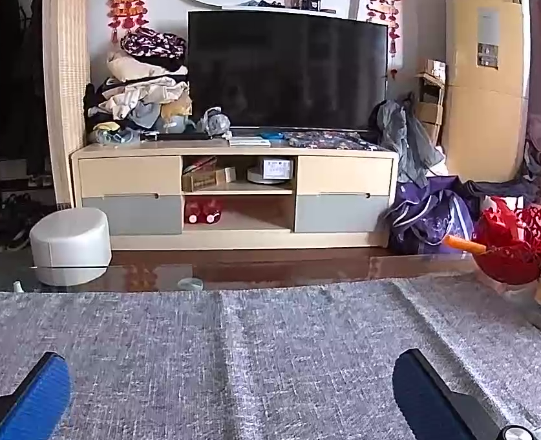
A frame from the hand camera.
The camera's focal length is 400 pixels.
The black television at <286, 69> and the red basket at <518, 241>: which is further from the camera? the black television
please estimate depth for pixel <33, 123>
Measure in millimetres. roughly 1743 mm
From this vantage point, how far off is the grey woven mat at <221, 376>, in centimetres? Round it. roughly 44 cm
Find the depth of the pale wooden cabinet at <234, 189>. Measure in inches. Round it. roughly 71 in
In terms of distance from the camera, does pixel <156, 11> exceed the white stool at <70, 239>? yes
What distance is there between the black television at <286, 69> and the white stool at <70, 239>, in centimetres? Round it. roughly 136 cm
